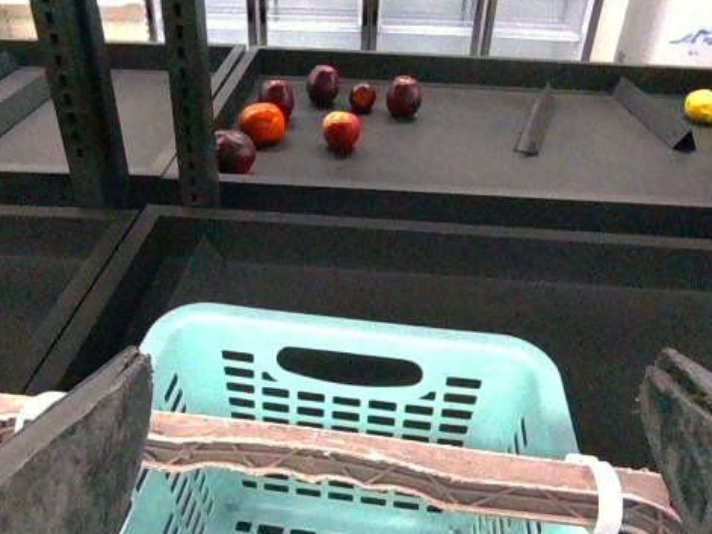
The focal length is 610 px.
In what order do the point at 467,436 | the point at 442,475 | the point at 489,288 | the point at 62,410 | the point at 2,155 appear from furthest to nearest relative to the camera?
1. the point at 2,155
2. the point at 489,288
3. the point at 467,436
4. the point at 442,475
5. the point at 62,410

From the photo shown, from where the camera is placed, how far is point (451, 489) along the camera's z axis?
217 millimetres

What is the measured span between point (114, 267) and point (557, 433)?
0.523 metres

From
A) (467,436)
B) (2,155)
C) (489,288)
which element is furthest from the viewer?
(2,155)

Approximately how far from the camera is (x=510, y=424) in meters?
0.448

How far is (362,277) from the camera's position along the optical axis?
806mm

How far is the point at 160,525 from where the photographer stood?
0.414 m

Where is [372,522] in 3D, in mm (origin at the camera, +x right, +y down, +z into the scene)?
(14, 215, 518)

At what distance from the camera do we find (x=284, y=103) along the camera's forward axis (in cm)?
126.6

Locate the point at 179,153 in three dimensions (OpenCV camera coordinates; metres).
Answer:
(-0.230, -0.147, 0.771)

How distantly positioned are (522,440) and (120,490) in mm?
376

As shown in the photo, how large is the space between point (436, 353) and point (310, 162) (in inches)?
28.91

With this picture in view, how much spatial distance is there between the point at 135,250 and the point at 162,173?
0.640 feet

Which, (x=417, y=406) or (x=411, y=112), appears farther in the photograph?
(x=411, y=112)

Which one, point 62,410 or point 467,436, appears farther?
point 467,436

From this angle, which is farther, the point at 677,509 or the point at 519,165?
the point at 519,165

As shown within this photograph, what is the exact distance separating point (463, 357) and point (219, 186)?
51.8cm

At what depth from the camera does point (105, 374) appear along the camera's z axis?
87 millimetres

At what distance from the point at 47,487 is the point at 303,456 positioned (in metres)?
0.160

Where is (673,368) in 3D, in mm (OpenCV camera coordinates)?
(48, 15, 93)

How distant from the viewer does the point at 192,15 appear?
0.663 m

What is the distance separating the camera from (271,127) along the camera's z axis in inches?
45.28

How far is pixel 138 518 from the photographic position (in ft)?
1.245
